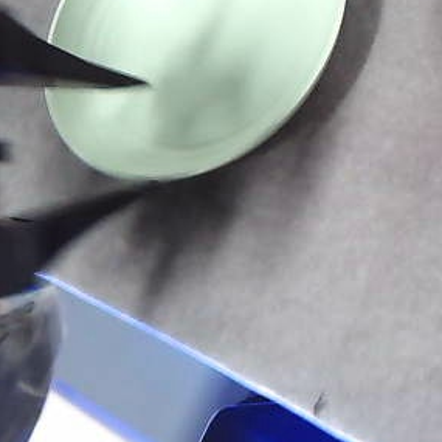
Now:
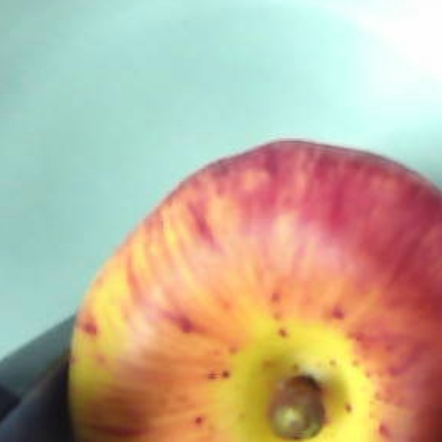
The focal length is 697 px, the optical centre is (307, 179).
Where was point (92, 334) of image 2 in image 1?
moved
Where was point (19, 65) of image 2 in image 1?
[112, 1]
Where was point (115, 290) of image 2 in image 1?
moved
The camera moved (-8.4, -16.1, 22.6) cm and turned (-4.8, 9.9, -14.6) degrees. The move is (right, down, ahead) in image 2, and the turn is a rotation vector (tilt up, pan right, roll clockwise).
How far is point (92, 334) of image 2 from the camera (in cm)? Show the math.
Same point in image 1: it moved, so can't triangulate
Estimated depth ≈ 9.6 cm
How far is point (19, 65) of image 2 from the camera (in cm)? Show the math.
Same point in image 1: (112, 1)
Lens distortion: small
With the camera's turn undone = (112, 1) rotated by (4.8, -9.9, 14.6) degrees = (33, -140)
Parallax in y = -140 - 65 = -205 px
Pixels from centre = -140 - 179 = -319 px
Depth = (focal length × move down - pixels from centre × move ahead) / parallax = (697 × (-16.1) - (-319) × 22.6) / (-205) = (-11221.7 - (-7209.4)) / (-205) = -4012.3 / (-205) = 19.6 cm
